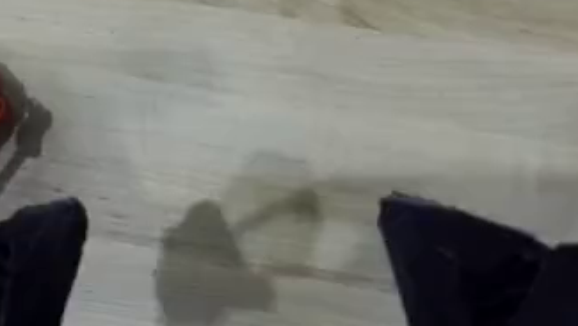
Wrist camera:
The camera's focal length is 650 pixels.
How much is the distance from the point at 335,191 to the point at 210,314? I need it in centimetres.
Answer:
9 centimetres.
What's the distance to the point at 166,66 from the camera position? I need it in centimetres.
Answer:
35 centimetres.
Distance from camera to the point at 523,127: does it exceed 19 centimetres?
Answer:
Yes.
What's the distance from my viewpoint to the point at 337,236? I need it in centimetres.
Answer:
35 centimetres.
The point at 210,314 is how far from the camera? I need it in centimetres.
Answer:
34 centimetres.
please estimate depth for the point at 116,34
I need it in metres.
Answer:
0.36 metres.
